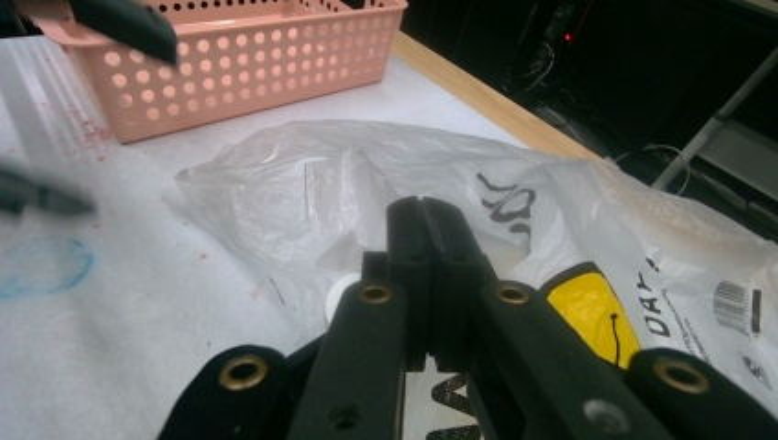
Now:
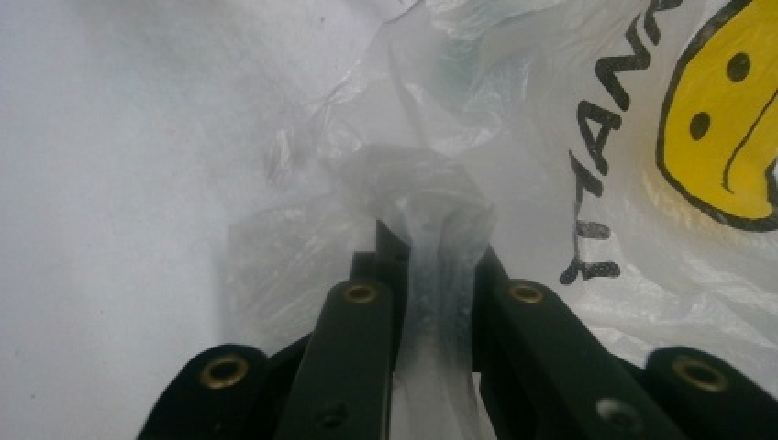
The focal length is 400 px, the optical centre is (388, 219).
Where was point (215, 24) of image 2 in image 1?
[104, 378]
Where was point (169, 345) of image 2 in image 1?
out of view
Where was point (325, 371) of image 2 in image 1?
on the gripper
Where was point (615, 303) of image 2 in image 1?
out of view
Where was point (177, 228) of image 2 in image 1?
out of view
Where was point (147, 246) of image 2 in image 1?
out of view
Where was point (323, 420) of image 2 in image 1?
on the gripper
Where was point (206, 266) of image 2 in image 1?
out of view
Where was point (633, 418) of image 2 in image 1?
on the gripper
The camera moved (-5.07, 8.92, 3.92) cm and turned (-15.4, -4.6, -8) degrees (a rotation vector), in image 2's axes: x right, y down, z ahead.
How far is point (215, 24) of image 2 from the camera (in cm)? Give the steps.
Match in image 1: (104, 378)
Lens distortion: small
Corrected for the turn = (104, 378) rotated by (15.4, 4.6, 8) degrees = (153, 225)
Disparity in y = 225 − 24 = 201 px
Pixels from centre = 225 − 219 = 6 px
Depth = (focal length × move down − pixels from centre × move ahead) / disparity = (400 × 8.92 − 6 × 3.92) / 201 = (3568 − 23.52) / 201 = 3544.48 / 201 = 17.6 cm
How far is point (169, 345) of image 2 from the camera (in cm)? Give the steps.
Match in image 1: out of view, so can't triangulate
Estimated depth ≈ 11.4 cm
